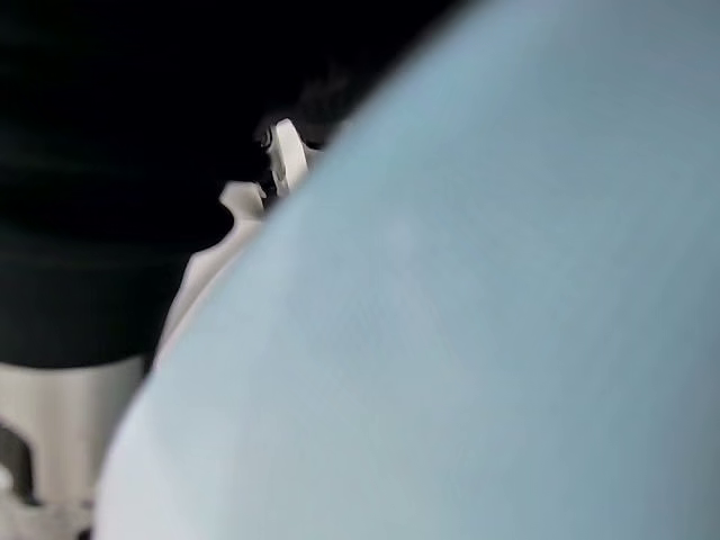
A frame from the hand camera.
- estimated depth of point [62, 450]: 9.3 centimeters
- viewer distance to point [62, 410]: 8.4 centimeters
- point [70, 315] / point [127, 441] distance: 2.6 centimeters
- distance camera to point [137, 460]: 6.2 centimeters
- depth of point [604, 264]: 4.9 centimeters
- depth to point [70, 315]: 6.8 centimeters
